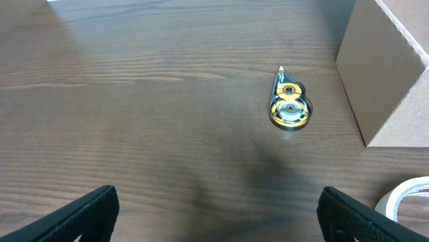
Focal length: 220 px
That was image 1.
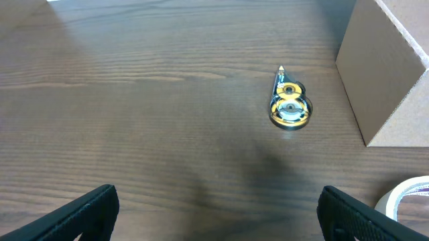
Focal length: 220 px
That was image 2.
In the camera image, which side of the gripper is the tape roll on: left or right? right
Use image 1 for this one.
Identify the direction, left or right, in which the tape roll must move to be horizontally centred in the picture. left
